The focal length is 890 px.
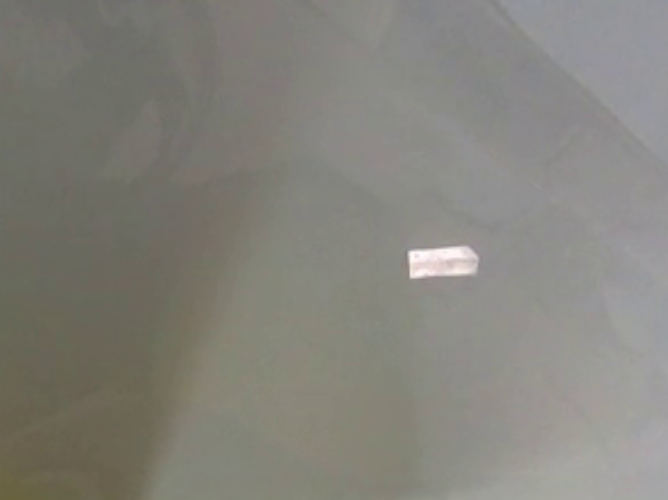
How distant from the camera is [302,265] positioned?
0.084m

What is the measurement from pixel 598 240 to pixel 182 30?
0.053 metres

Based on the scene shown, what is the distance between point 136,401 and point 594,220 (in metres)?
0.052

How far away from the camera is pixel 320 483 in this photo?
0.095 meters

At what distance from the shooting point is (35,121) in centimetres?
6.9

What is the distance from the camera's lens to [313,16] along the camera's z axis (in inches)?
2.98

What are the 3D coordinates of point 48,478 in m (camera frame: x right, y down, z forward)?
(-0.027, 0.021, 0.081)

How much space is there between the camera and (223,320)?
3.26 inches

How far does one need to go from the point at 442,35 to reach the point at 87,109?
33mm

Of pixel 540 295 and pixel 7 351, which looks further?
pixel 540 295

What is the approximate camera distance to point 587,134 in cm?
9.3

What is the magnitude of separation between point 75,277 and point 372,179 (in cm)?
2.9

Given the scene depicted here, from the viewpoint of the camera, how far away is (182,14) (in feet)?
0.232

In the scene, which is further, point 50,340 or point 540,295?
point 540,295

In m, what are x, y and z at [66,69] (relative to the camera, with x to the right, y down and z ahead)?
(-0.021, -0.014, 0.068)

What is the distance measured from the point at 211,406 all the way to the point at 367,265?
0.020 meters

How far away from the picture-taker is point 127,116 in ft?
0.236

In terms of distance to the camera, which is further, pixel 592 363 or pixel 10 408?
pixel 592 363

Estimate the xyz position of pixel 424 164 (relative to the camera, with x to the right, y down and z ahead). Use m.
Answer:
(0.009, -0.008, 0.086)

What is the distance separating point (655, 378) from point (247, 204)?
2.38 inches

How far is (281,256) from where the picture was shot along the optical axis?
0.272 feet
